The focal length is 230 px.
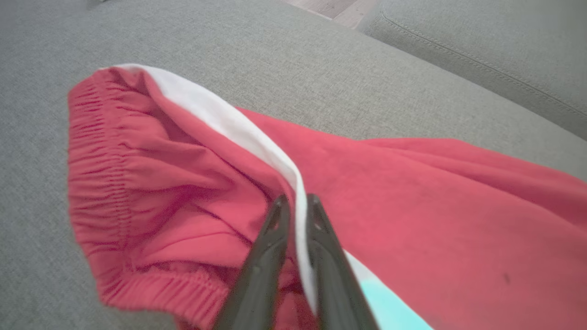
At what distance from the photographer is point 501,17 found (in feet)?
1.08

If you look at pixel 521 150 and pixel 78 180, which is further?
pixel 521 150

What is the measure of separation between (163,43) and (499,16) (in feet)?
1.56

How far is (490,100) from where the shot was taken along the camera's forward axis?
0.667 feet

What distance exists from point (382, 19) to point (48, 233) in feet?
1.53

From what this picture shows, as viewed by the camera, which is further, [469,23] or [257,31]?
[469,23]

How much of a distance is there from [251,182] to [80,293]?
3.75 inches

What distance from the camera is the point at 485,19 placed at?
325 millimetres

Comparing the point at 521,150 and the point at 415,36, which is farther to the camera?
the point at 415,36

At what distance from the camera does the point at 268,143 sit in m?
0.10

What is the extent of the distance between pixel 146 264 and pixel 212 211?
3.1 centimetres

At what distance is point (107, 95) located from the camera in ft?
0.32

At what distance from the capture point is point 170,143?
93 mm

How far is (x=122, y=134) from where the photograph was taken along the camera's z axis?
89mm

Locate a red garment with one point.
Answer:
(412, 192)

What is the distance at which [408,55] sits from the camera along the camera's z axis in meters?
0.23

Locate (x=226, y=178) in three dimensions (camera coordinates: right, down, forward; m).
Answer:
(-0.030, -0.002, 0.101)

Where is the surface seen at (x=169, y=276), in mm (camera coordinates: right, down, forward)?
(-46, 34, 82)
